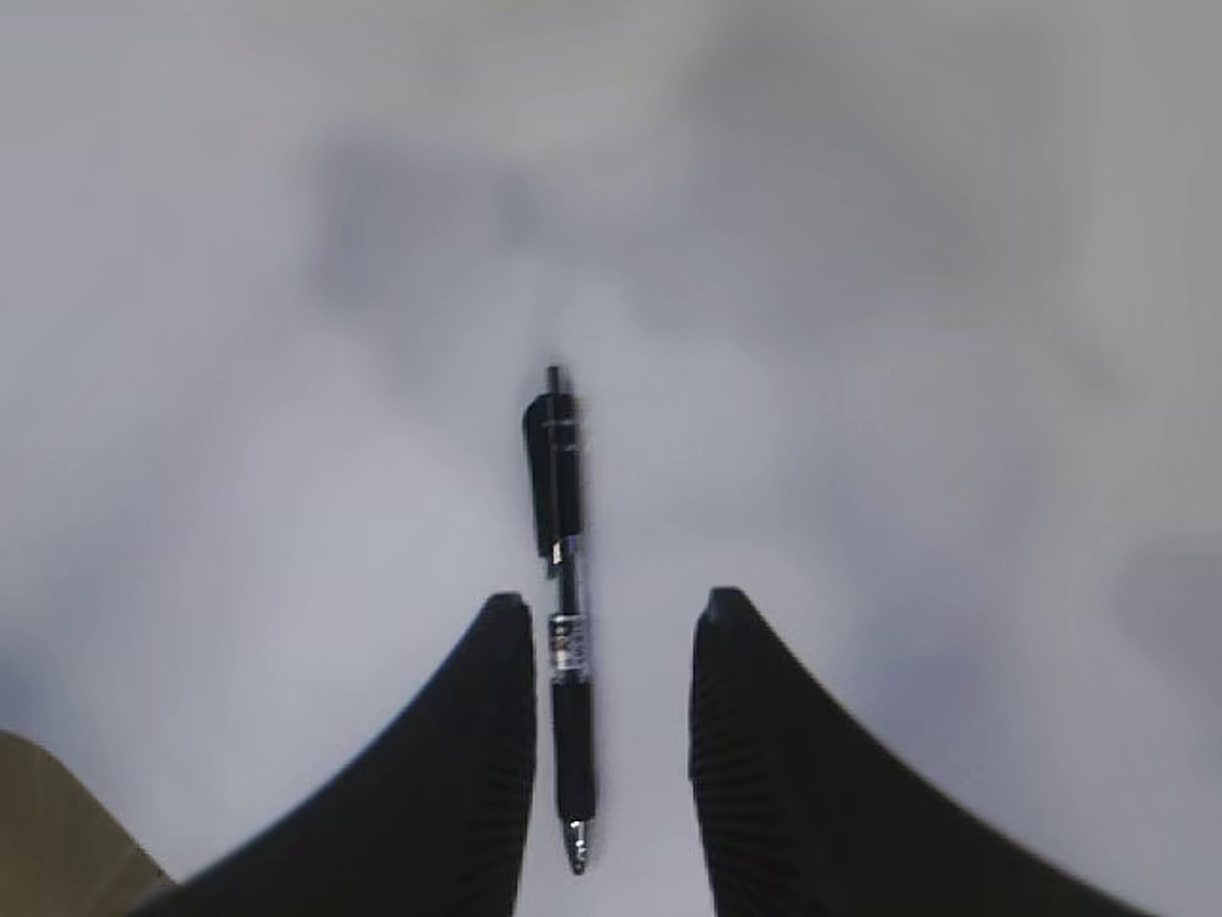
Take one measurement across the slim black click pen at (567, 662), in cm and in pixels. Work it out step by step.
True size: about 14.7 cm
Opposite edges: (548, 367), (581, 873)
Size in pixels = sqrt((581 - 548)^2 + (873 - 367)^2) = 507 px
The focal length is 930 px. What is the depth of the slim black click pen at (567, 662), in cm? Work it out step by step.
Distance = focal length * true size / size in pixels = 930 * 14.7 / 507 = 27.0 cm
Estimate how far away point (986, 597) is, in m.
0.258
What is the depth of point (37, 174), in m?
0.338
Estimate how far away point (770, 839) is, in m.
0.074
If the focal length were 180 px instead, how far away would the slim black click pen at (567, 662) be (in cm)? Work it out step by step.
Distance = focal length * true size / size in pixels = 180 * 14.7 / 507 = 5.2 cm
